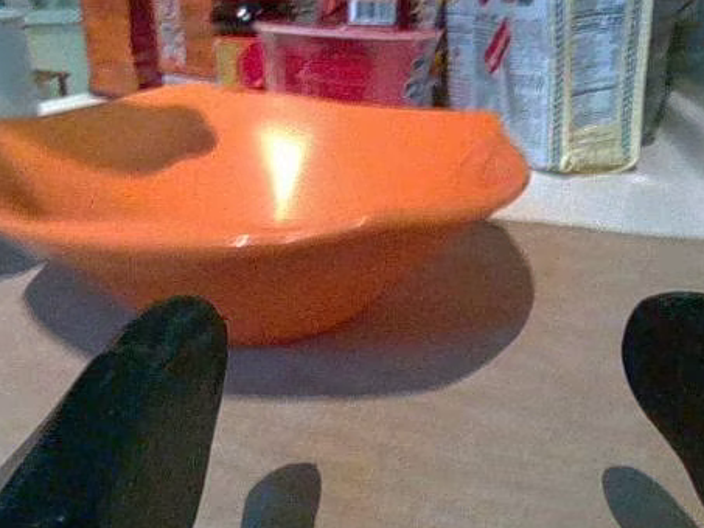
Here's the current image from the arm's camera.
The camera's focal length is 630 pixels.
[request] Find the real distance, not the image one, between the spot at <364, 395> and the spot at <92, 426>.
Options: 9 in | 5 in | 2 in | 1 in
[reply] 5 in
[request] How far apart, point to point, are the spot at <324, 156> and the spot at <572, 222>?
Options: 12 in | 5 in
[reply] 5 in
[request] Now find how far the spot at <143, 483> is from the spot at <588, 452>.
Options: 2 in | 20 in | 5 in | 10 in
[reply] 5 in
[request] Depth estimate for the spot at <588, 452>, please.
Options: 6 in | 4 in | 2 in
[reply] 6 in
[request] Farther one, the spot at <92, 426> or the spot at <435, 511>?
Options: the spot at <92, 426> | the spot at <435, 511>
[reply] the spot at <435, 511>
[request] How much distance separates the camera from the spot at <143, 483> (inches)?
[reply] 3 in
